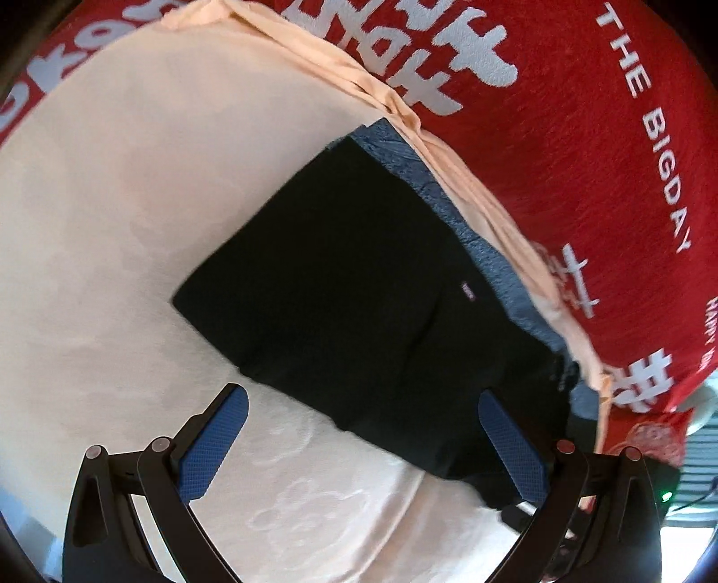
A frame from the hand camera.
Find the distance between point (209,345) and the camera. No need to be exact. approx. 5 inches
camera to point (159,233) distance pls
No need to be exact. approx. 4 inches
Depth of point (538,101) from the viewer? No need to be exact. approx. 5 inches
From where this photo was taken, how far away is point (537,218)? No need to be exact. approx. 9 inches
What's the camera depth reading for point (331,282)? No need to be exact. approx. 6 inches
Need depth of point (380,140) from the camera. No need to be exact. approx. 6 inches
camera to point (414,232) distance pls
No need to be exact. approx. 7 inches
